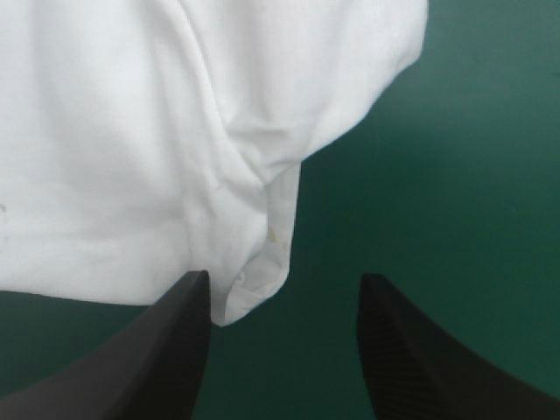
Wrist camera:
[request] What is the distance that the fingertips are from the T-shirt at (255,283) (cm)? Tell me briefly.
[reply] Straight-line range from the fingertips to the T-shirt at (255,283): 3.3 cm.
